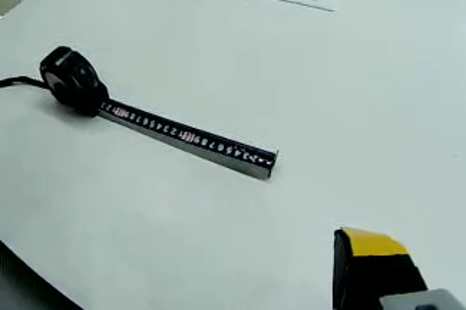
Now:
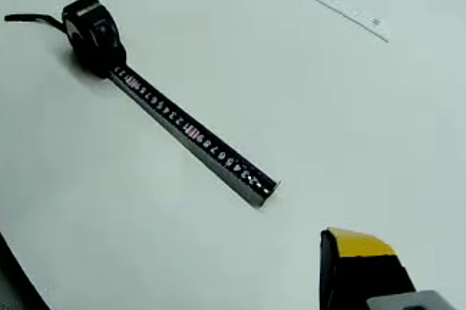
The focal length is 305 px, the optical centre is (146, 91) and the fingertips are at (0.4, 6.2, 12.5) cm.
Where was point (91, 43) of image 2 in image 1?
[74, 88]
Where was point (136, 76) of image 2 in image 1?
[123, 106]
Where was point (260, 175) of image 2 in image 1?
[259, 152]
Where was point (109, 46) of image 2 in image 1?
[91, 86]
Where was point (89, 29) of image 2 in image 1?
[70, 75]
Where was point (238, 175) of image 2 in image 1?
[241, 158]
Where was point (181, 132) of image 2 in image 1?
[178, 140]
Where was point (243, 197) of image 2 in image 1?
[250, 175]
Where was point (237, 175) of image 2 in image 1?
[239, 159]
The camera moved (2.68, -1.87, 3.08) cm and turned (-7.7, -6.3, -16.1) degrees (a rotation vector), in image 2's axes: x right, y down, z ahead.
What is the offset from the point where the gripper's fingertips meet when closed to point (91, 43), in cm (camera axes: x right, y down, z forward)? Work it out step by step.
In image 1: (74, 88)
Lens distortion: small
Corrected for the turn = (74, 88) rotated by (7.7, 6.3, 16.1) degrees = (117, 32)
Shift in x = 117 - 91 = 26 px
Pixels from centre = 117 - 146 = -29 px
Depth = (focal length * move right - pixels from centre * move ahead) / shift = (305 * 2.68 - (-29) * 3.08) / 26 = (817.4 - (-89.32)) / 26 = 906.72 / 26 = 34.9 cm
Right of the camera ≈ -6.4 cm
Down from the camera ≈ -5.6 cm
Offset = (right, down, depth) - fingertips = (-6.4, -5.6, 34.9) - (0.4, 6.2, 12.5) = (-6.8, -11.8, 22.4) cm
Between the fingers? no
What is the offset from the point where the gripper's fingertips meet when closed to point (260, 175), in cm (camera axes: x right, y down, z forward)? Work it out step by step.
In image 1: (259, 152)
Lens distortion: significant, but it mostly cancels in the depth
Corrected for the turn = (259, 152) rotated by (7.7, 6.3, 16.1) degrees = (279, 147)
Shift in y = 147 - 175 = -28 px
Pixels from centre = 147 - 91 = 56 px
Depth = (focal length * move down - pixels from centre * move ahead) / shift = (305 * (-1.87) - 56 * 3.08) / (-28) = (-570.35 - 172.48) / (-28) = -742.83 / (-28) = 26.5 cm
Right of the camera ≈ 10.7 cm
Down from the camera ≈ 7.9 cm
Offset = (right, down, depth) - fingertips = (10.7, 7.9, 26.5) - (0.4, 6.2, 12.5) = (10.3, 1.7, 14.0) cm
Between the fingers? no
